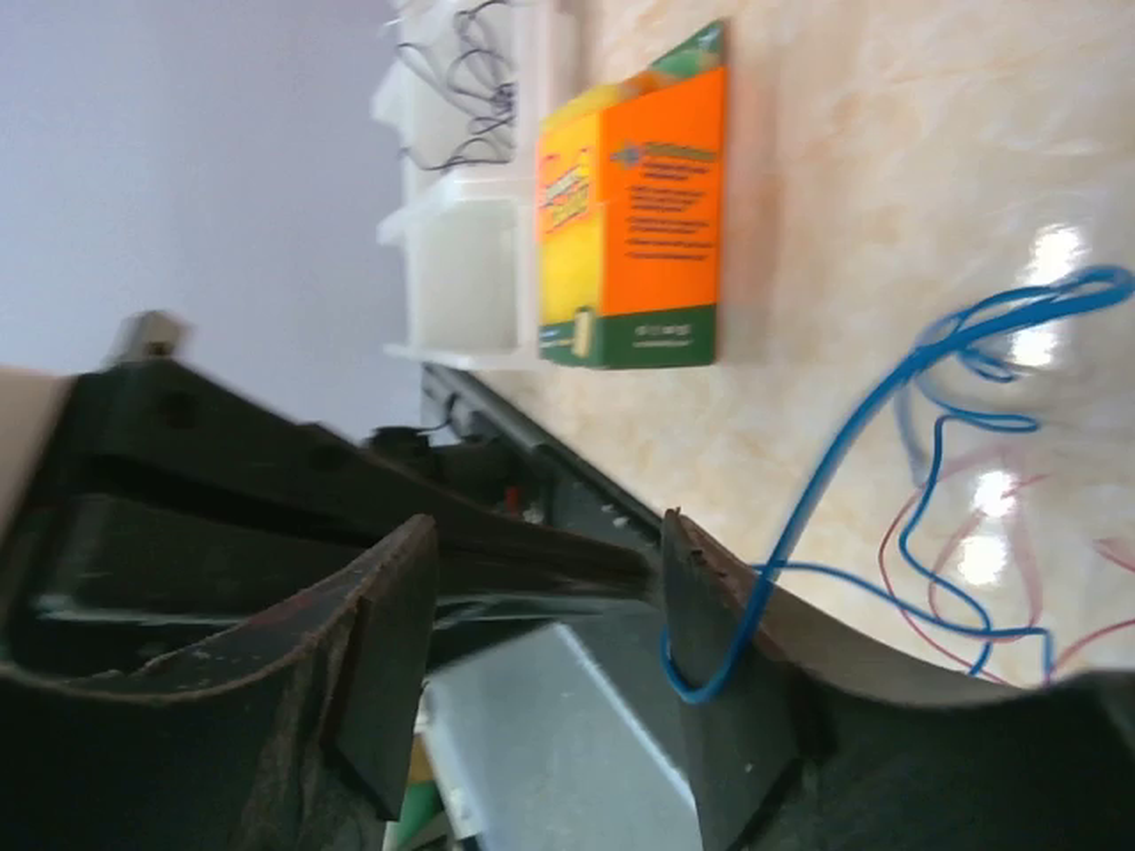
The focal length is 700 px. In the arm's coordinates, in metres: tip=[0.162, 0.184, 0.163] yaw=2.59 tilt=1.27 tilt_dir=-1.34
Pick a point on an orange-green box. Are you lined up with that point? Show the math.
Orange-green box: at (628, 204)
Going straight down, the gripper lands at: (1013, 473)
Offset right in the image ≈ -0.143 m
Offset up in the image ≈ 0.100 m
Image right, in the arm's axes = (cos(yaw), sin(yaw)) = (cos(2.59), sin(2.59)) = (-0.852, 0.524)
Image up, in the arm's axes = (-sin(yaw), cos(yaw)) = (-0.524, -0.852)
Move = offset right × image right + offset up × image up = -0.143 × (-0.852, 0.524) + 0.100 × (-0.524, -0.852) = (0.069, -0.160) m
Target = tip + move = (0.162, 0.184) + (0.069, -0.160) = (0.231, 0.024) m
Distance to move = √(0.069² + (-0.160)²) = 0.174 m
Lined up (within 0.02 m)? 0.174 ≥ 0.02, so no
